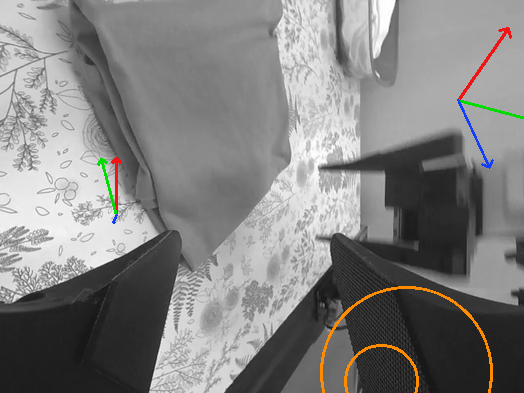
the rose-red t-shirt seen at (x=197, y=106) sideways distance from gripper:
Left by 54 mm.
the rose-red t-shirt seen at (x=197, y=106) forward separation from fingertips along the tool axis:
175 mm.
